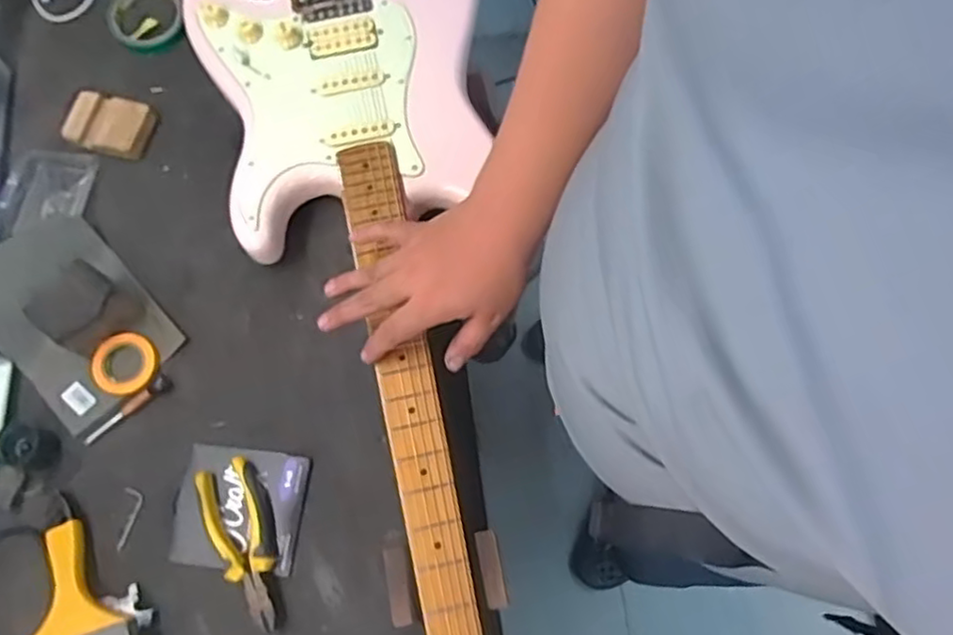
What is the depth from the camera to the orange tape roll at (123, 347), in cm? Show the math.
Edge pixels: (89, 365), (160, 365)
Actual size across the view ≈ 7.0 cm
Apparent size = 160 − 89 = 71 px
Focal length ≈ 670 px
Depth = focal length × actual size / apparent size = 670 × 7.0 / 71 = 66.1 cm
